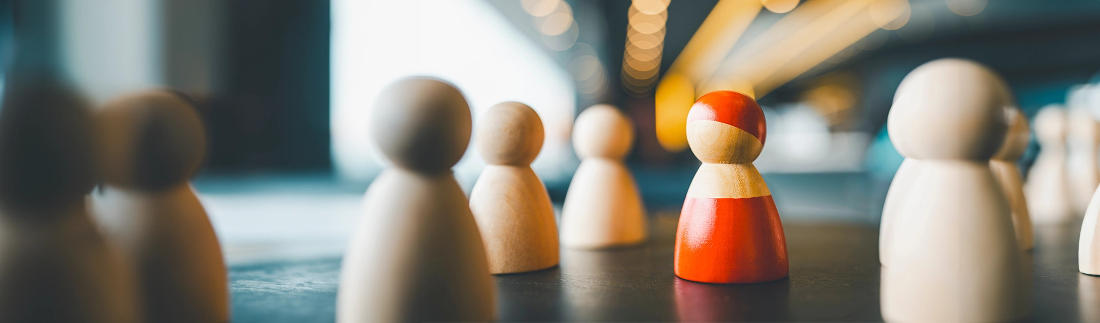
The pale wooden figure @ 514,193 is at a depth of 19 centimetres.
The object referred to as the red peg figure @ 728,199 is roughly 5 centimetres long.
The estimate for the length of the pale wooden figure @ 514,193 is 5 centimetres.
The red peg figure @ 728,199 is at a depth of 17 centimetres.
